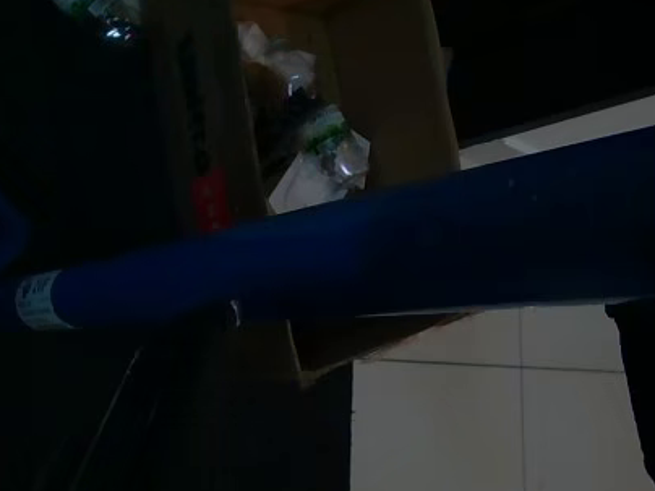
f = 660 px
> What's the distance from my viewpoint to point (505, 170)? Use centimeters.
9.1 cm
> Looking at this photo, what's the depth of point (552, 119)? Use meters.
0.819 m
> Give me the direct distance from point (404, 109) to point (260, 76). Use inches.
6.6 in
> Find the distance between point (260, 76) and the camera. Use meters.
0.666 m
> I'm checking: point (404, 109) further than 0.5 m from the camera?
yes
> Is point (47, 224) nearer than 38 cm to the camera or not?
no
